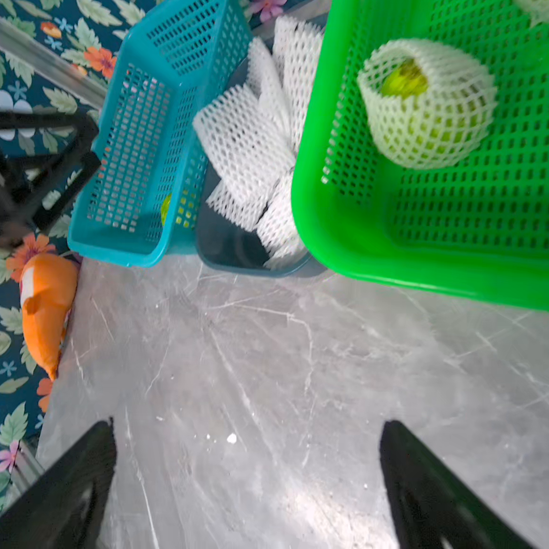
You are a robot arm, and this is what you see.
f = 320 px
Question: To line the hand up with the green basket at column 507, row 284, how far left or right, and how far up or down?
Answer: I'd say 12.8 cm right and 0.8 cm up.

Question: How much farther forward along the gripper's pointing direction is the green basket at column 507, row 284 than the fingertips?
Answer: Looks like 7.1 cm.

